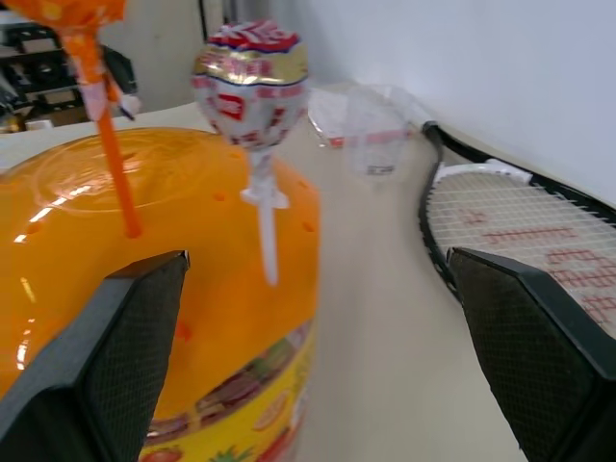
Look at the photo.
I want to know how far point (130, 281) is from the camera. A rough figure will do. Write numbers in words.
seven centimetres
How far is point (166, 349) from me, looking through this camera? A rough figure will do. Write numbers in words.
nine centimetres
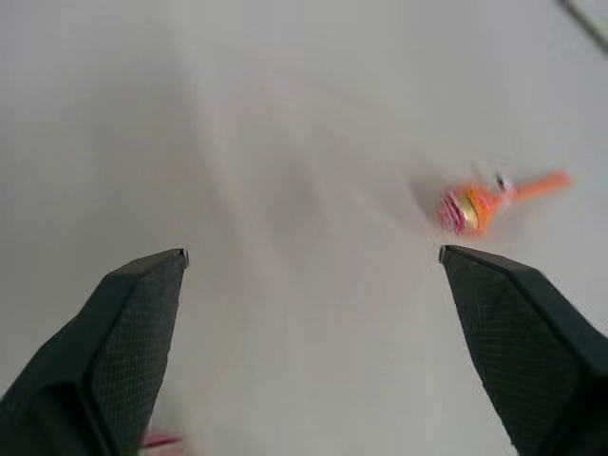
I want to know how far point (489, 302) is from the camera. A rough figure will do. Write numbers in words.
eight centimetres
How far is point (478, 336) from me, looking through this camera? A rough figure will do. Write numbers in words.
eight centimetres
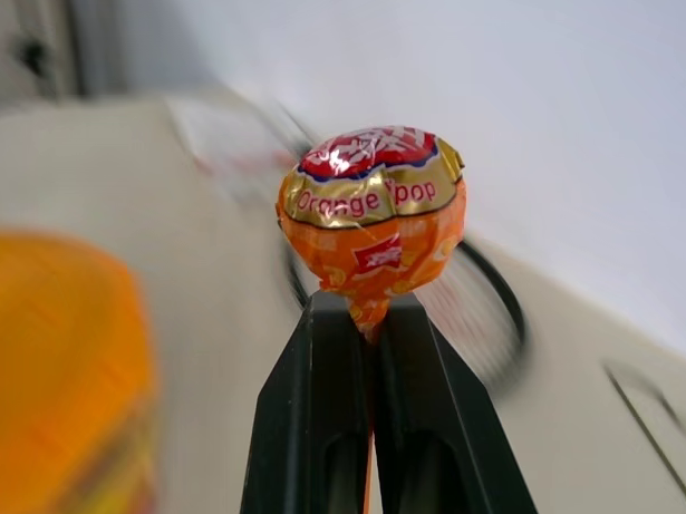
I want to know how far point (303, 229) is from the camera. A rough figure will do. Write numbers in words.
seven centimetres
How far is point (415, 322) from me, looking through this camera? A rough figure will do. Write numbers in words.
seven centimetres
